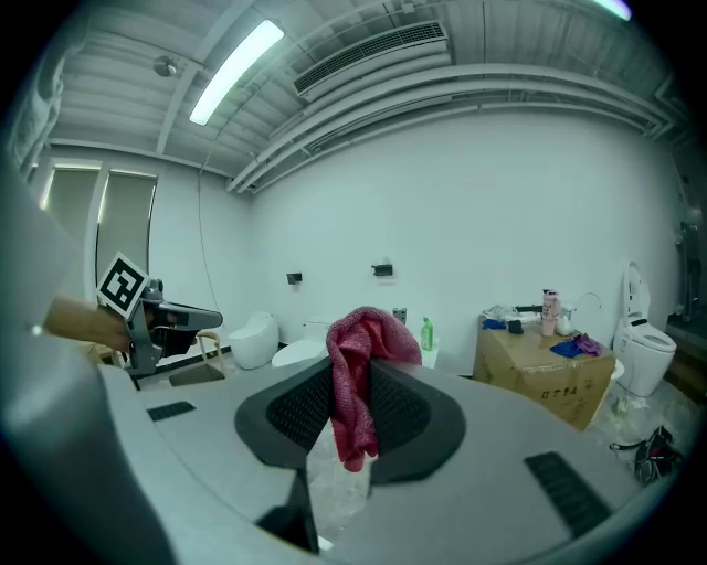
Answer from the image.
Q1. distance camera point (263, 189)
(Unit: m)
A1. 2.16 m

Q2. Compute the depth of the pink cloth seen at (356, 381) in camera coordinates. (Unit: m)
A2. 0.10 m

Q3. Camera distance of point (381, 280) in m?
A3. 1.42 m

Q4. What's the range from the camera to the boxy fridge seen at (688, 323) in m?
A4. not in this picture

